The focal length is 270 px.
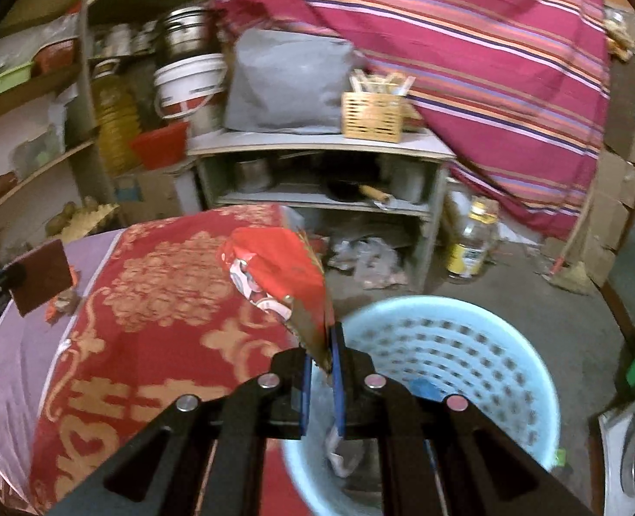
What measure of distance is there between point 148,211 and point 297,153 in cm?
54.9

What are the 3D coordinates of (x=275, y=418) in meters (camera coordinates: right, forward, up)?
(-0.012, 0.065, -0.046)

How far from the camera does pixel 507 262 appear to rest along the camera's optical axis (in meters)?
1.07

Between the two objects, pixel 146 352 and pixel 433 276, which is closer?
pixel 146 352

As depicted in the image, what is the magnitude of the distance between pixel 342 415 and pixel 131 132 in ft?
3.87

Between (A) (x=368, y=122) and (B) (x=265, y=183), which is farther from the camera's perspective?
(B) (x=265, y=183)

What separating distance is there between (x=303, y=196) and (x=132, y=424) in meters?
0.77

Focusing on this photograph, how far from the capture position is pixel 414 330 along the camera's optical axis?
0.914ft

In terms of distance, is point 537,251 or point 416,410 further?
point 537,251

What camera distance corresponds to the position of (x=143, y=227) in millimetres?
441

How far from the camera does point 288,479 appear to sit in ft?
0.48

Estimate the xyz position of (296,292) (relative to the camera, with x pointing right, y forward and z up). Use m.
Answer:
(-0.008, 0.096, -0.013)

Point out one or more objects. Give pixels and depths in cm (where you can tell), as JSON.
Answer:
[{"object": "red snack wrapper", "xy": [276, 275], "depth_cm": 9.5}, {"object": "dark rectangular slab", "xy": [42, 277]}, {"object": "clear bottle", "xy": [471, 244]}, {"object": "light blue perforated basket", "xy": [471, 357], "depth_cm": 26.3}]

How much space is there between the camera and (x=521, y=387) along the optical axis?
0.19 m

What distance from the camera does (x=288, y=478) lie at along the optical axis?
0.15 m

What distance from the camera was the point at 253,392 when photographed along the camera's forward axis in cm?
7.1

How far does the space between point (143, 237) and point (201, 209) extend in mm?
433

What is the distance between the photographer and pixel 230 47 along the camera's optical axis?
81.3 centimetres
